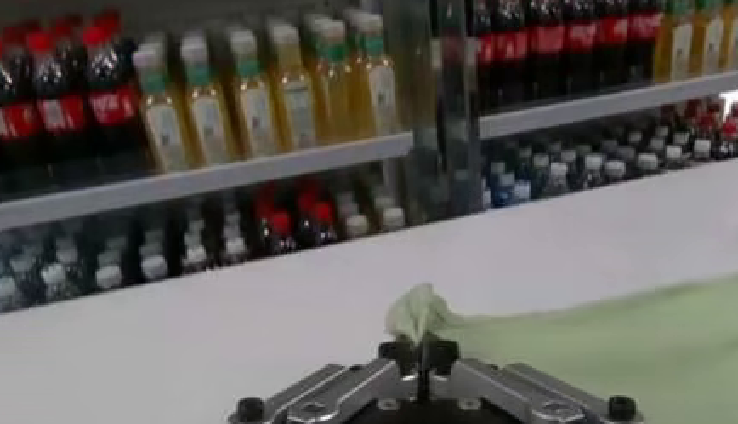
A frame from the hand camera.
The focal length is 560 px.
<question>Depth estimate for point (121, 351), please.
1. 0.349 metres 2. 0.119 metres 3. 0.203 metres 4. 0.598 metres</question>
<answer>1</answer>
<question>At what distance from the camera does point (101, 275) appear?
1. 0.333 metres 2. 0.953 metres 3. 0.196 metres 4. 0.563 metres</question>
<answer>2</answer>
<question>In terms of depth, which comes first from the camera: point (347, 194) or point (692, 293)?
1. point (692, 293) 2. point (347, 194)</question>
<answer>1</answer>
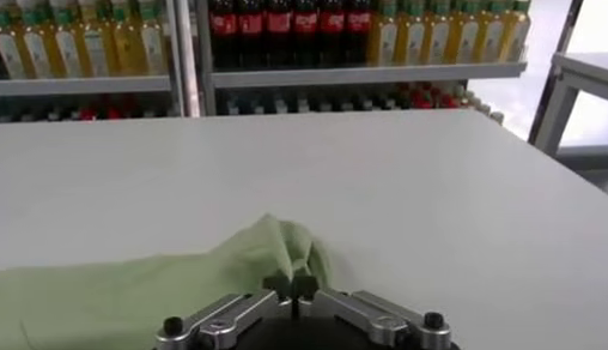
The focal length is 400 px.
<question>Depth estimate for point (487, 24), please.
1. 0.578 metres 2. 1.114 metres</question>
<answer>2</answer>
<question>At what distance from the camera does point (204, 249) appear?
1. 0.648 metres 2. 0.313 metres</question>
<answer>2</answer>
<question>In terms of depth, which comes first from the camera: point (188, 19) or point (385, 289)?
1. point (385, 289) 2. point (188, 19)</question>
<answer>1</answer>
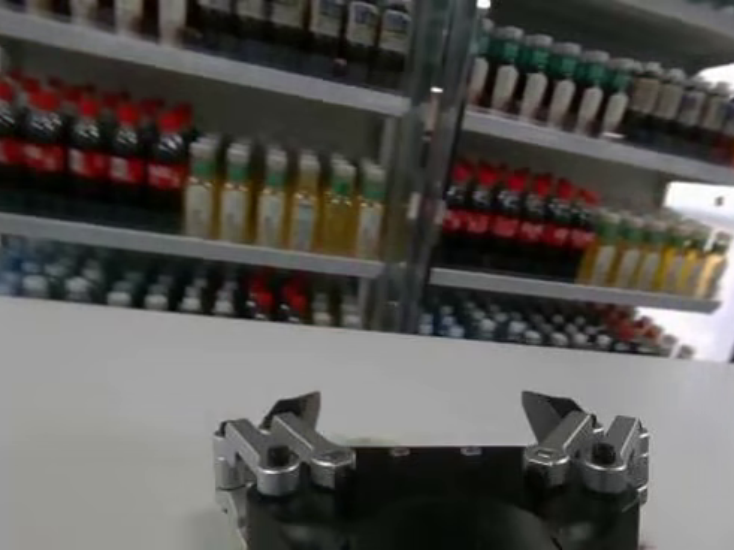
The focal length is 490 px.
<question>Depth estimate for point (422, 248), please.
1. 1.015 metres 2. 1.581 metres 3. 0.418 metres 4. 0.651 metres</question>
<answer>1</answer>
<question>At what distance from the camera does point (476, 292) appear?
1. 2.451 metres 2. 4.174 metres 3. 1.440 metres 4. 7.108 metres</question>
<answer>3</answer>
